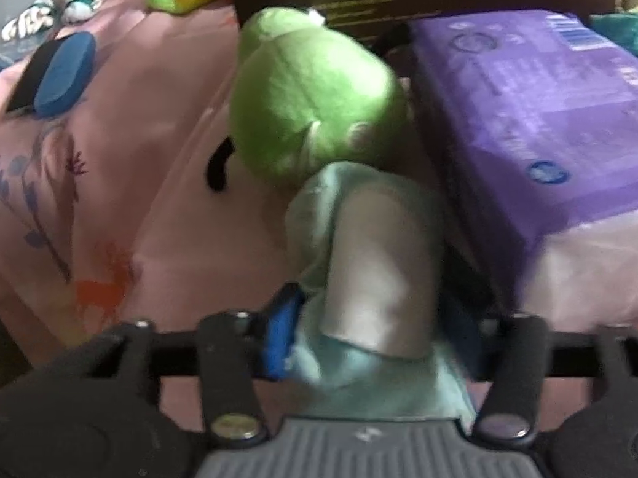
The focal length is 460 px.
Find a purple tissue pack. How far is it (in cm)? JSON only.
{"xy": [573, 142], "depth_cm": 13.5}
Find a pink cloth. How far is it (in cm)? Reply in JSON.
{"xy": [112, 204], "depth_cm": 28.8}
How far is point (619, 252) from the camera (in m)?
0.116
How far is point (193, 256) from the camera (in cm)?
20.0
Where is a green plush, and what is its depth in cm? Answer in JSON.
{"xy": [309, 105], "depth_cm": 16.9}
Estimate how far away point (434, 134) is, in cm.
18.6
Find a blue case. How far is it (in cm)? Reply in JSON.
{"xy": [63, 75], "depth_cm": 40.5}
